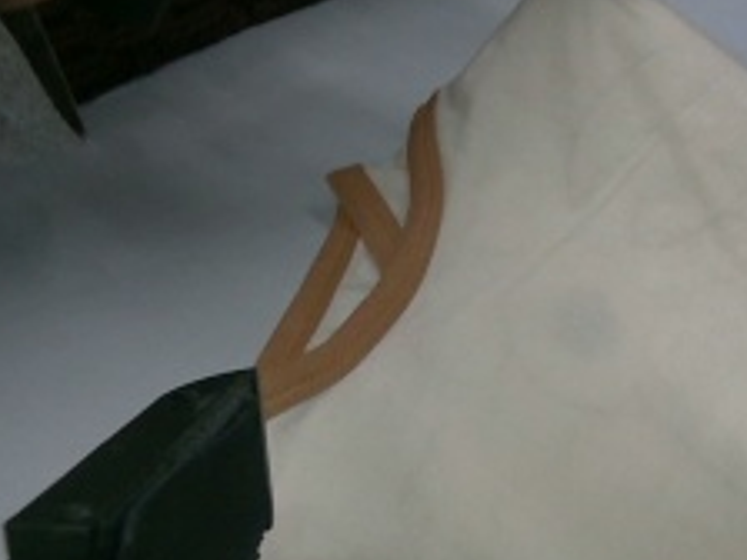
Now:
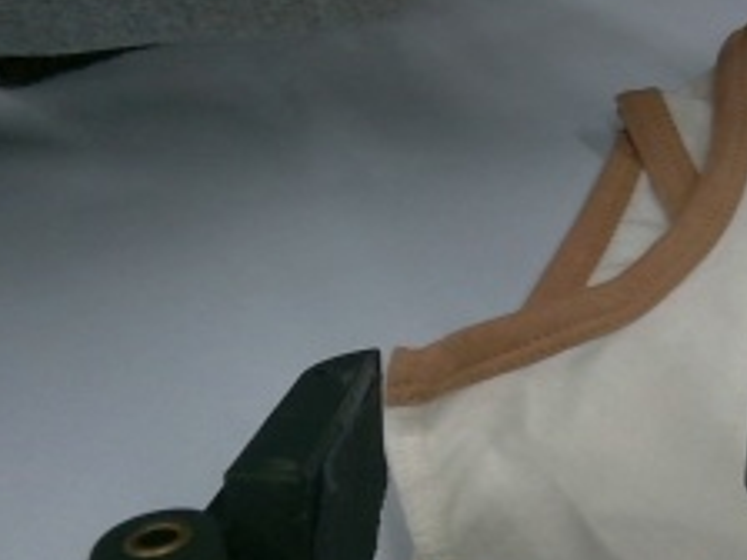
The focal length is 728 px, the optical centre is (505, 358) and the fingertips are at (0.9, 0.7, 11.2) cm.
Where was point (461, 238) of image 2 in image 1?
[193, 325]
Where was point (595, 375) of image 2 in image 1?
[302, 434]
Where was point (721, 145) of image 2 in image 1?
[417, 208]
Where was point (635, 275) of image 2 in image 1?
[343, 336]
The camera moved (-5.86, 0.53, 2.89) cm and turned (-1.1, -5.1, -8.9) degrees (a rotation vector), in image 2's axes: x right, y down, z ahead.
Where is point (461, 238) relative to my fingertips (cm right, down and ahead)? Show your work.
Same point in image 1: (193, 325)
Lens distortion: small
With the camera's turn undone = (193, 325) rotated by (1.1, 5.1, 8.9) degrees = (276, 271)
Parallax in x = 276 - 461 = -185 px
Pixels from centre = 276 - 505 = -229 px
Depth = (focal length * move right - pixels from centre * move ahead) / parallax = (728 * (-5.86) - (-229) * 2.89) / (-185) = (-4266.08 - (-661.81)) / (-185) = -3604.27 / (-185) = 19.5 cm
Right of the camera = (x - centre x) * depth / focal length = (461 - 505) * 19.5 / 728 = -1.2 cm
Down from the camera = (y - centre y) * depth / focal length = (238 - 358) * 19.5 / 728 = -3.2 cm
Offset = (right, down, depth) - fingertips = (-1.2, -3.2, 19.5) - (0.9, 0.7, 11.2) = (-2.1, -3.9, 8.3) cm
If I closed now, would that point be between the fingertips? no
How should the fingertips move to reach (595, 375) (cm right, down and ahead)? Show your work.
Same point in image 1: (302, 434)
Lens distortion: small
With the camera's turn undone = (302, 434) rotated by (1.1, 5.1, 8.9) degrees = (362, 392)
Parallax in x = 362 - 595 = -233 px
Pixels from centre = 362 - 505 = -143 px
Depth = (focal length * move right - pixels from centre * move ahead) / parallax = (728 * (-5.86) - (-143) * 2.89) / (-233) = (-4266.08 - (-413.27)) / (-233) = -3852.81 / (-233) = 16.5 cm
Right of the camera = (x - centre x) * depth / focal length = (595 - 505) * 16.5 / 728 = 2.0 cm
Down from the camera = (y - centre y) * depth / focal length = (375 - 358) * 16.5 / 728 = 0.4 cm
Offset = (right, down, depth) - fingertips = (2.0, 0.4, 16.5) - (0.9, 0.7, 11.2) = (1.1, -0.3, 5.3) cm
If I closed now, would that point be between the fingertips? no
